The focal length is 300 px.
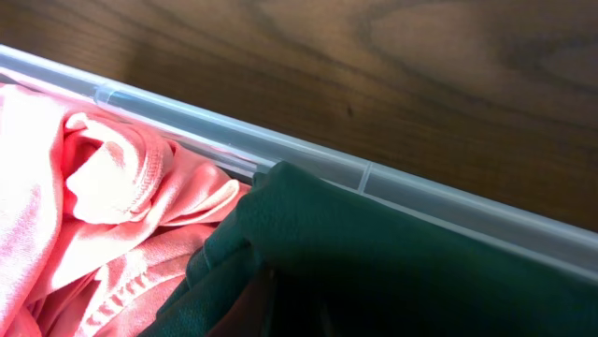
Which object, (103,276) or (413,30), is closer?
(103,276)

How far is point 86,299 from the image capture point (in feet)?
0.33

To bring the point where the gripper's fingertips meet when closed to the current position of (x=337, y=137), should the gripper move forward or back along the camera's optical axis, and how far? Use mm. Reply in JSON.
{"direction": "forward", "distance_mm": 118}

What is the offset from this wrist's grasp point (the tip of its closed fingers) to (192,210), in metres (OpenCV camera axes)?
(-0.038, -0.019, 0.017)

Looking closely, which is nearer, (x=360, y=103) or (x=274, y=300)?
(x=274, y=300)

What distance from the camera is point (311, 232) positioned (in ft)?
0.26

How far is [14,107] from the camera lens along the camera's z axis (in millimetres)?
112

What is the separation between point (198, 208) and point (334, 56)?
158mm

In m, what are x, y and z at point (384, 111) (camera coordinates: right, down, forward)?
(0.061, -0.038, 0.209)

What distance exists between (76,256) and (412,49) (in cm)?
21.9

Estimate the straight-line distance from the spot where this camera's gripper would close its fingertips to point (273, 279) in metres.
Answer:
0.02

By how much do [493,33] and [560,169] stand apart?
0.318 ft

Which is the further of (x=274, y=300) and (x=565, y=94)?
(x=565, y=94)

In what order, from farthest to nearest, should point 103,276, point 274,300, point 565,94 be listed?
point 565,94, point 103,276, point 274,300

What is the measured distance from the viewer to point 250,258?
0.09m

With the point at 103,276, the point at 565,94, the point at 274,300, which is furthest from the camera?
the point at 565,94

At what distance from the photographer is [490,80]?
19.7 centimetres

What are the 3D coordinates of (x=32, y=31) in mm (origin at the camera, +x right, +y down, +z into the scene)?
(-249, -128, 284)

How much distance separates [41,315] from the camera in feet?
0.32

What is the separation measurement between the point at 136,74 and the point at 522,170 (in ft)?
0.97

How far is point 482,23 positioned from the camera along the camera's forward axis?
203 mm

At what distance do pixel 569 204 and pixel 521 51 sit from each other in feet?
0.33

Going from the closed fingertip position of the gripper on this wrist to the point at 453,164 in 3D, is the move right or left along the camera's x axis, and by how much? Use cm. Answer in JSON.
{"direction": "right", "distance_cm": 10.2}

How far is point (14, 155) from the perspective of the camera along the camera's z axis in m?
0.10

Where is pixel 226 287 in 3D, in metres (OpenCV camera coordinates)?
(-0.020, 0.034, 0.086)

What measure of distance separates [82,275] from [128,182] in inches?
1.39

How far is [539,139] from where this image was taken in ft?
0.61
